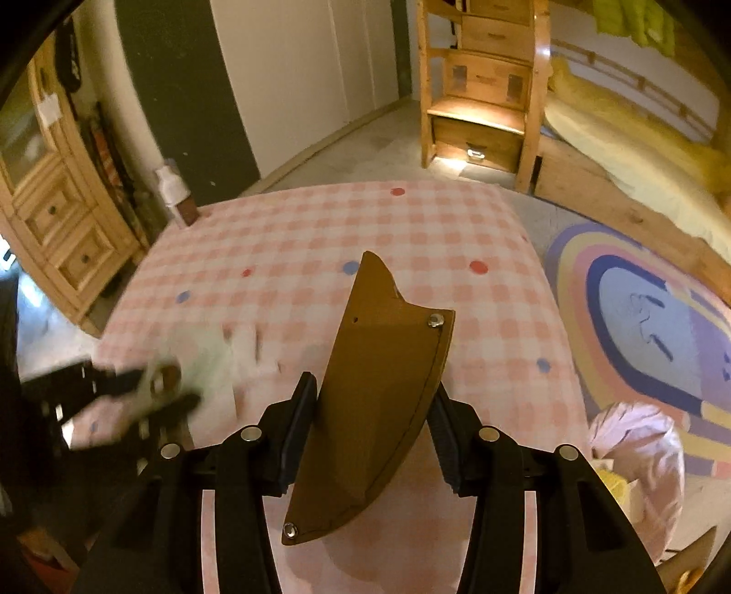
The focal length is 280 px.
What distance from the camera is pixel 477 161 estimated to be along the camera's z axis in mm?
1123

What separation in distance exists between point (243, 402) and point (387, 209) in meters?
0.21

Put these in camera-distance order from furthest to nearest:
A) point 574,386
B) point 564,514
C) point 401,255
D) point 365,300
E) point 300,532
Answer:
point 401,255
point 574,386
point 365,300
point 300,532
point 564,514

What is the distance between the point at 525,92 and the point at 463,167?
53.3cm

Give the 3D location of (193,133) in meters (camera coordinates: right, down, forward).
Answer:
(-0.638, -0.645, 0.721)

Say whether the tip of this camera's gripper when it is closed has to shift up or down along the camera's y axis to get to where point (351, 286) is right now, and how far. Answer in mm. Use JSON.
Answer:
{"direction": "up", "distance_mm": 55}

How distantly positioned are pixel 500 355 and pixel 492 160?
1257 millimetres

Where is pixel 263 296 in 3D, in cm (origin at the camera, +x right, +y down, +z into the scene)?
(-8.3, -1.1, 21.2)

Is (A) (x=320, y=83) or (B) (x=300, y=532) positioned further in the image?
(A) (x=320, y=83)

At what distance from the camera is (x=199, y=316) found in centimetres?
20.7

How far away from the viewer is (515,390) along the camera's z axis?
0.15 meters

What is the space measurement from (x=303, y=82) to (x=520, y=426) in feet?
5.07

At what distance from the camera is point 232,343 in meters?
0.19

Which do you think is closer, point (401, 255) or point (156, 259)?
point (401, 255)

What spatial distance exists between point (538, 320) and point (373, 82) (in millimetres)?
2041

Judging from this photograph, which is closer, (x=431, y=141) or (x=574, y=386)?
(x=574, y=386)

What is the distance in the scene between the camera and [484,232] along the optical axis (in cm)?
23.3

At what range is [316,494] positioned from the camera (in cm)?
9.0

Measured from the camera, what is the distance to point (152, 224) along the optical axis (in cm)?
99.0

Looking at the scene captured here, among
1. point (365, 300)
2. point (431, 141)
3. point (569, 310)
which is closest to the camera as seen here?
point (365, 300)

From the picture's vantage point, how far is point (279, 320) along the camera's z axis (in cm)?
19.6

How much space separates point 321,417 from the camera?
107 millimetres

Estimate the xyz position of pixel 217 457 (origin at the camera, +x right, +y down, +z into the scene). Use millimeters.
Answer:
(-42, 40, 62)

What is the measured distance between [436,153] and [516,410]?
4.460 feet

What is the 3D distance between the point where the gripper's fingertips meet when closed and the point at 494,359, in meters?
0.08

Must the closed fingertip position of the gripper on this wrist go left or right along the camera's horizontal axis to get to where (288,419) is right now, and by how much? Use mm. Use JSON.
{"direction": "left", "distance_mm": 28}

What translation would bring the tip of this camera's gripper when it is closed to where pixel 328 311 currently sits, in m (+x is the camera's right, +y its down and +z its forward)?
(-0.030, -0.036, 0.067)
